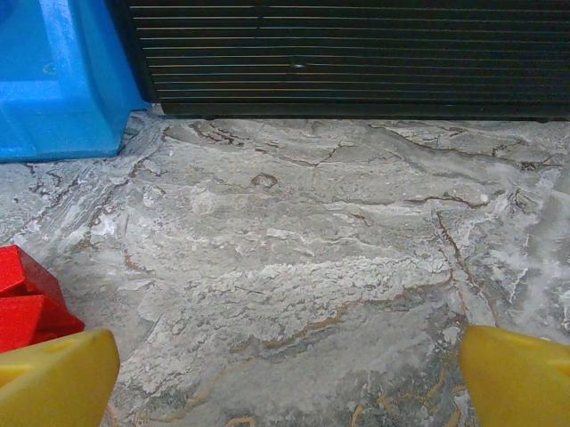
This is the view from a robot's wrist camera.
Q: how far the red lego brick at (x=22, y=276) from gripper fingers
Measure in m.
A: 0.11 metres, roughly.
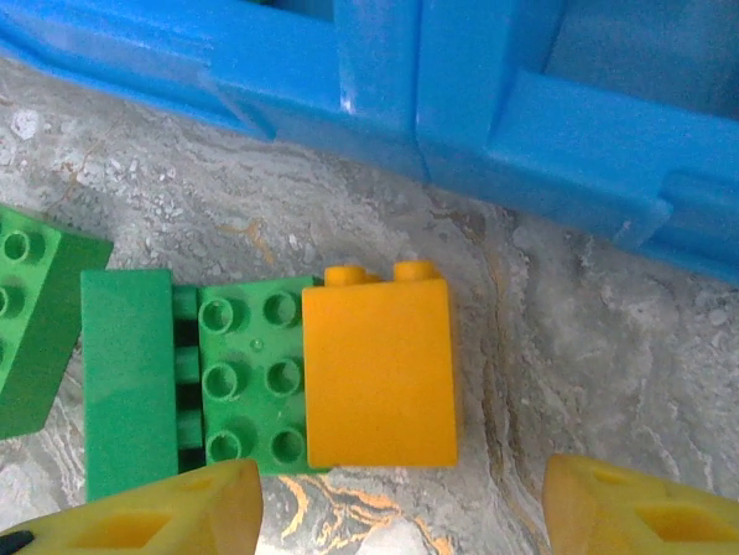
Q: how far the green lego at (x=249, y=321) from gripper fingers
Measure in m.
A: 0.05 metres, roughly.
